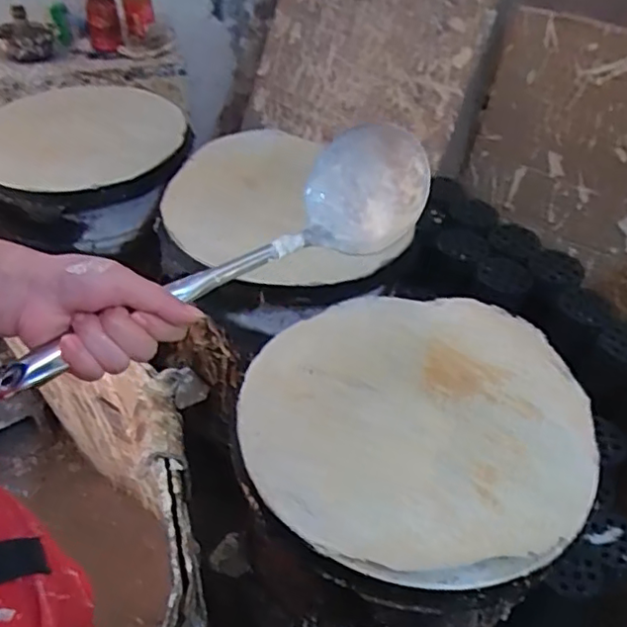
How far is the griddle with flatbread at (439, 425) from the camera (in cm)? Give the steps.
Edge pixels: (237, 438), (597, 440)
Actual size ≈ 39.5 cm
Apparent size = √((597 - 237)² + (440 - 438)²) = 360 px
Focal length ≈ 610 px
Distance = focal length × actual size / apparent size = 610 × 39.5 / 360 = 66.9 cm
